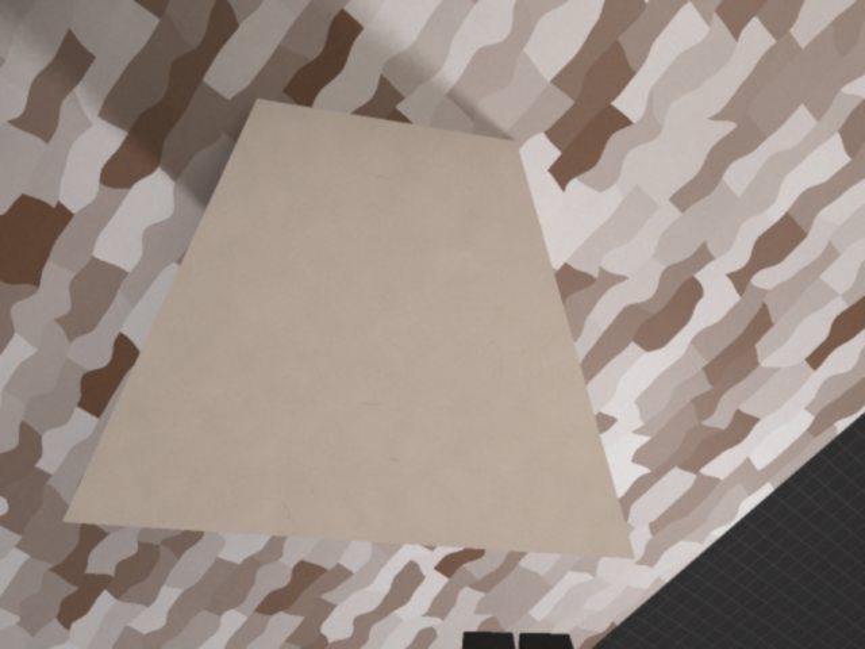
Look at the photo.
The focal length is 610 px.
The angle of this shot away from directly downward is 23 deg.
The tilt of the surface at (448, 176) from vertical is 20 deg.
